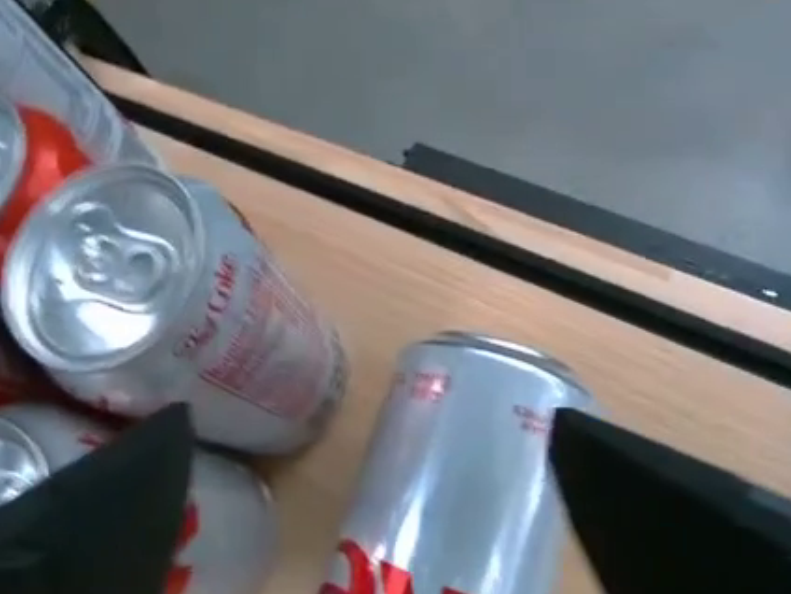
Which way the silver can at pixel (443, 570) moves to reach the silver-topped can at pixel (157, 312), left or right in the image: left.
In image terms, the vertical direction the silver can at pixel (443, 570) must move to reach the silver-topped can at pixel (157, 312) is up.
